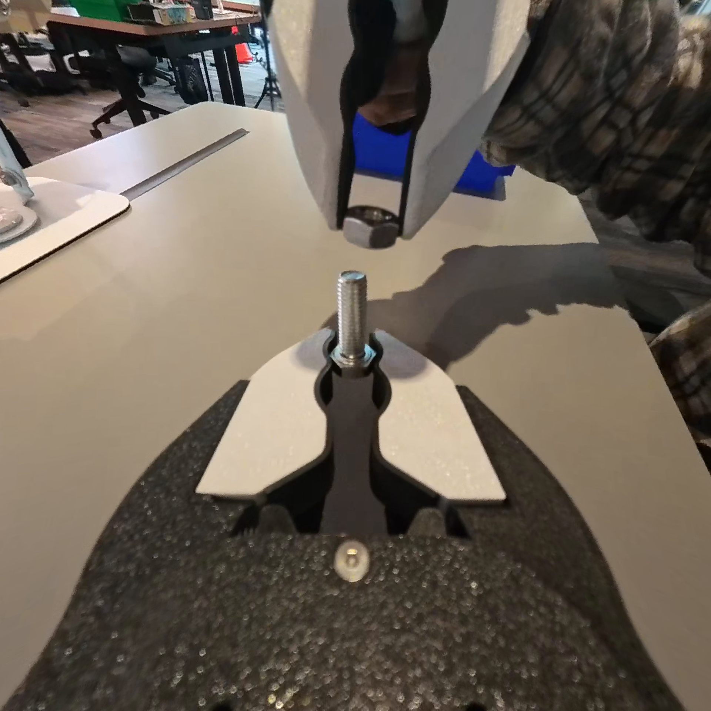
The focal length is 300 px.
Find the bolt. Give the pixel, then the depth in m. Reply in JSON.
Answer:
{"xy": [351, 307], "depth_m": 0.102}

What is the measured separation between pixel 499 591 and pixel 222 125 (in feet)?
2.486

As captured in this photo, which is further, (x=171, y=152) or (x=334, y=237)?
(x=171, y=152)

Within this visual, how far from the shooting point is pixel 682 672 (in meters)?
0.136

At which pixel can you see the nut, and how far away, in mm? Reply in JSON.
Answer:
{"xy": [370, 233], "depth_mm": 87}

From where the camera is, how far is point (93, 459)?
177 mm

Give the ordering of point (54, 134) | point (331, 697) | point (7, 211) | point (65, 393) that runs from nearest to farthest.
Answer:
point (331, 697)
point (65, 393)
point (7, 211)
point (54, 134)

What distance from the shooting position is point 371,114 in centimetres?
15.5

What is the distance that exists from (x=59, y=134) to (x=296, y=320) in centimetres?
357.4

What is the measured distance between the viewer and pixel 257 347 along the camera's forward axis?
0.238 metres

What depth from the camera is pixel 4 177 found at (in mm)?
327

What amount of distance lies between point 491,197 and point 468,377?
35.2cm

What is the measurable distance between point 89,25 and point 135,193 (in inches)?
86.35

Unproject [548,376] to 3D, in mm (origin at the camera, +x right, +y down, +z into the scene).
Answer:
(155, 17, 240)

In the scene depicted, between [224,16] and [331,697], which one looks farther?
[224,16]

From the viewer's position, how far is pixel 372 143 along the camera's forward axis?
44.3 centimetres

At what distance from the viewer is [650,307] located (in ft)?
1.275

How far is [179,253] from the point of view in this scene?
1.012ft

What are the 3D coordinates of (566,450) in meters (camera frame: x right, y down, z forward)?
(0.142, 0.064, 0.201)
